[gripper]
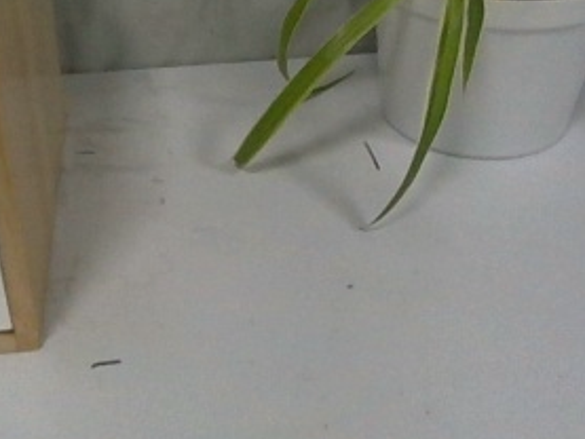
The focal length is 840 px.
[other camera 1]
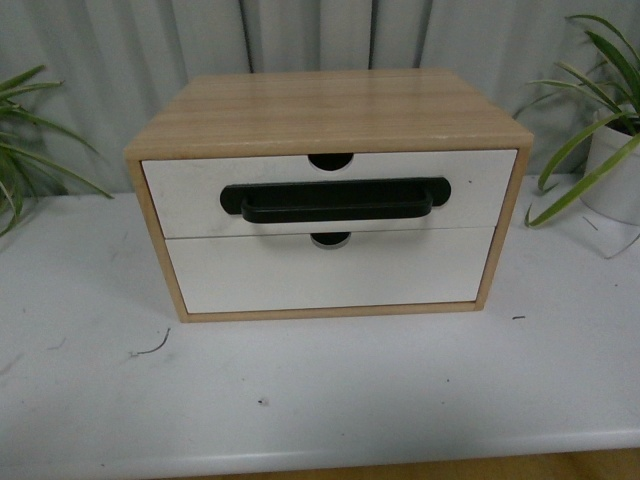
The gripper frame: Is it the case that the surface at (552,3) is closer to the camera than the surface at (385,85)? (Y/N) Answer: Y
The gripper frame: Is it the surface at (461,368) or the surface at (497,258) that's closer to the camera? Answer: the surface at (461,368)
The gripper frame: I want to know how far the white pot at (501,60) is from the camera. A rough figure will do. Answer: about 57 cm
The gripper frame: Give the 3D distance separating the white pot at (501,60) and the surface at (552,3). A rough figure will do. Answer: about 5 cm
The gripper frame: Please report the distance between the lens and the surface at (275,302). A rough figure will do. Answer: about 50 cm
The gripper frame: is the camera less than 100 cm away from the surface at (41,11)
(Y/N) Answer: Y
